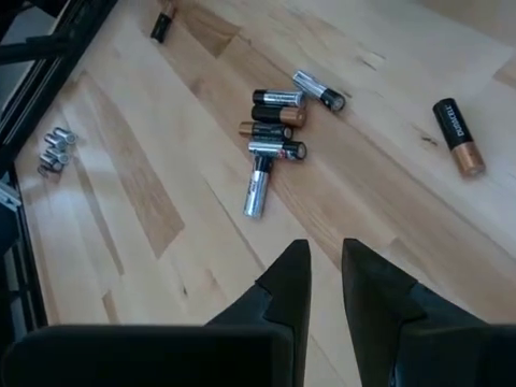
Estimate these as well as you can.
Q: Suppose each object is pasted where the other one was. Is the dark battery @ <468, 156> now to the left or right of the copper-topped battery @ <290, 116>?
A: left
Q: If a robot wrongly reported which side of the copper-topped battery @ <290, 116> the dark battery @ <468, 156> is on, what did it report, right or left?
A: left
